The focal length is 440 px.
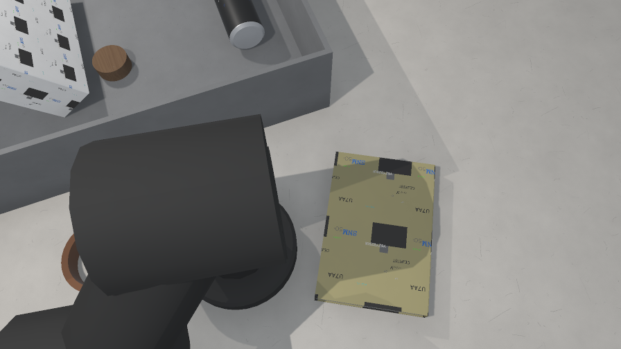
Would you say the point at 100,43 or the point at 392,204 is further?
the point at 100,43

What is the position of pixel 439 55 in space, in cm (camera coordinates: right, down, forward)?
(19.4, -18.1, 67.2)

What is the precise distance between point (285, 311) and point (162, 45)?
0.438 metres

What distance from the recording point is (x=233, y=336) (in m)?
0.513

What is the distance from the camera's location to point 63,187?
57.3cm

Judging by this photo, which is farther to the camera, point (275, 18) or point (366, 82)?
point (275, 18)

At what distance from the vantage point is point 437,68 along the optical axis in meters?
0.661

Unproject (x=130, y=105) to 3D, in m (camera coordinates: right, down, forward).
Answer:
(-0.257, -0.099, 0.636)

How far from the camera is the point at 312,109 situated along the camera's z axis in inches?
24.70

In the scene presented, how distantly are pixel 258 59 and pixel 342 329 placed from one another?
0.399 m

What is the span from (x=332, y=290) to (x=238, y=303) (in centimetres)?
10.7

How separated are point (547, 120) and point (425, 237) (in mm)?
260

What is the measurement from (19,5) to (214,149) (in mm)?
494

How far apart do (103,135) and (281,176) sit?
0.725 ft

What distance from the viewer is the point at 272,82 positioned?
53.5cm

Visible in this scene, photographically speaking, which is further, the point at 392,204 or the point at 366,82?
the point at 366,82

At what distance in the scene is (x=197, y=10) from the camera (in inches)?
27.81

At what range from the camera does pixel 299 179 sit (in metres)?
0.592

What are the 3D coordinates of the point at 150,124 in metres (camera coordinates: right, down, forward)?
(-0.189, -0.058, 0.523)

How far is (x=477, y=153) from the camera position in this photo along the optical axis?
0.605 m

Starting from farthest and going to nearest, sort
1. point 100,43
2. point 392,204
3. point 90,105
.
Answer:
point 100,43, point 90,105, point 392,204

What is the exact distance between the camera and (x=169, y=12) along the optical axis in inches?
27.73

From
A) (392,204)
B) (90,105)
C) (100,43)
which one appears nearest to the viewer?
(392,204)
